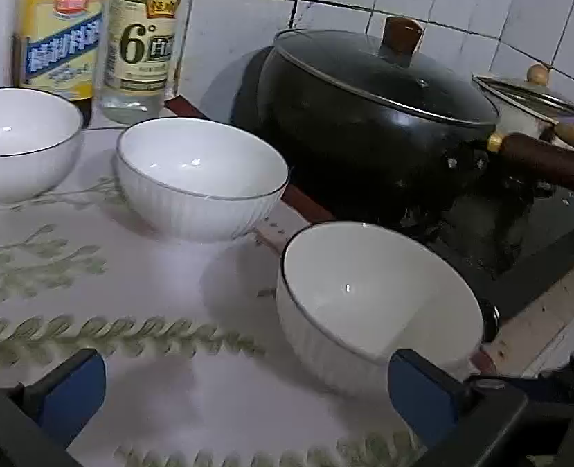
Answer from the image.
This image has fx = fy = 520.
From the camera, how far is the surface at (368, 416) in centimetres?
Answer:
The camera depth at the surface at (368, 416) is 27.1cm.
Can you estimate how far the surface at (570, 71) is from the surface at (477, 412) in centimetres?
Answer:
The direct distance between the surface at (477, 412) and the surface at (570, 71) works out to 106.0cm.
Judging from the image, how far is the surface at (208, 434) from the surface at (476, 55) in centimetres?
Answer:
The 3D distance between the surface at (208, 434) and the surface at (476, 55) comes to 97.8cm.
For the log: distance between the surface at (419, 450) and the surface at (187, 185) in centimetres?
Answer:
The surface at (419, 450) and the surface at (187, 185) are 24.6cm apart.
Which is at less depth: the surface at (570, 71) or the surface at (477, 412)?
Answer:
Of the surface at (570, 71) and the surface at (477, 412), the lower depth value goes to the surface at (477, 412).
